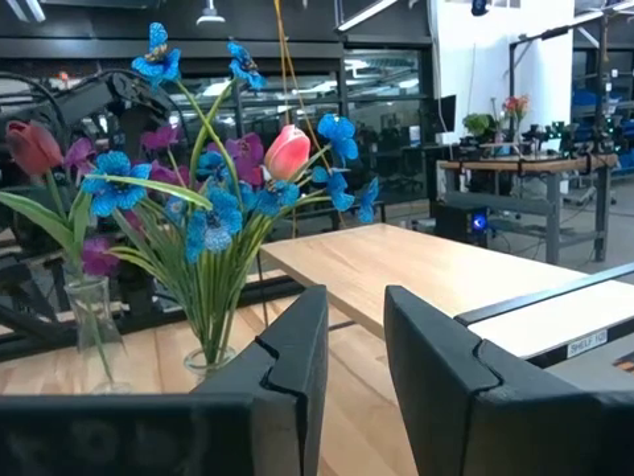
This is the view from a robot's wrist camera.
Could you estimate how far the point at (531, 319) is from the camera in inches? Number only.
10.8
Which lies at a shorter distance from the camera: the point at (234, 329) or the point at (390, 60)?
point at (234, 329)
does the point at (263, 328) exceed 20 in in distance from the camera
Yes
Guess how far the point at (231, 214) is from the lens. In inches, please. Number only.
10.2
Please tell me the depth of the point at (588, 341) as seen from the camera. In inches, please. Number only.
10.1
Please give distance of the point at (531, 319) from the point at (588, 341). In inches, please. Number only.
1.3
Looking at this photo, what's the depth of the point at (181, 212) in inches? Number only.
11.5
